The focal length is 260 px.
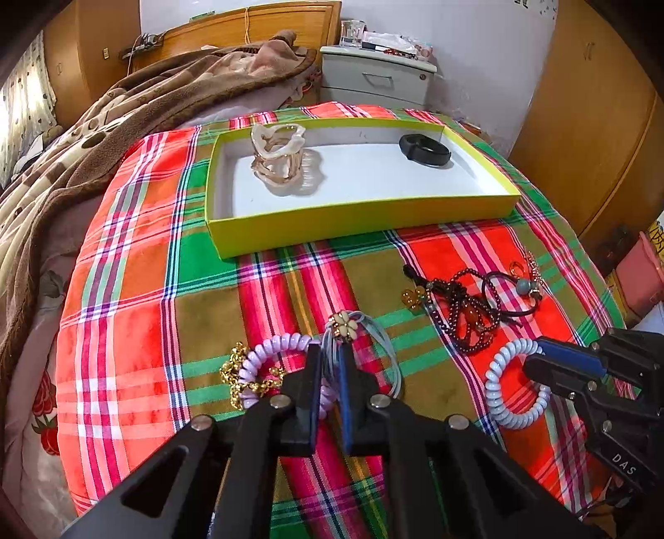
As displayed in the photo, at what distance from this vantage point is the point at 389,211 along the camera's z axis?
16.7 cm

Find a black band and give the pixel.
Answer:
[425,150]

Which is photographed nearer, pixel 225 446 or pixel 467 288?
pixel 225 446

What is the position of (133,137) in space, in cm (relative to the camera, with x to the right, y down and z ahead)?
(-35.6, -27.0, 30.5)

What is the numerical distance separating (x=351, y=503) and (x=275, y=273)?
0.140 meters

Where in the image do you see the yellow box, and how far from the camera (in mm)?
[353, 224], 170 mm

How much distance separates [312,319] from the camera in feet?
0.479

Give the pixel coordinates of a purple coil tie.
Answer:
(270,348)

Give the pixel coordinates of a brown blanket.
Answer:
[125,116]

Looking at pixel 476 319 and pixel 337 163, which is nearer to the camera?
pixel 476 319

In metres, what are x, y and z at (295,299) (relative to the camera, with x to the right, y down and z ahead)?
(-0.020, 0.009, 0.151)

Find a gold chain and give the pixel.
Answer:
(233, 373)

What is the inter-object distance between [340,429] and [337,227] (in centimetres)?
12.4

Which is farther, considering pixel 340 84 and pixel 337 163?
pixel 340 84

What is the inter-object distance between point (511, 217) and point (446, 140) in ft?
0.439

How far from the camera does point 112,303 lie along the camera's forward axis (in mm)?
135

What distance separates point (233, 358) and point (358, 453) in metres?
0.088

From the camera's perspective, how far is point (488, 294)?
0.165m

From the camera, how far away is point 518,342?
11.5 centimetres

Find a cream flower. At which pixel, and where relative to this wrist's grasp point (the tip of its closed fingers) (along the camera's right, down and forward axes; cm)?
(343, 326), offset (0.9, -1.3, 0.6)

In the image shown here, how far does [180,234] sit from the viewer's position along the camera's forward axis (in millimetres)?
174

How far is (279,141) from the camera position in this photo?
21.0 centimetres

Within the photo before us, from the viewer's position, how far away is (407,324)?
0.148 m
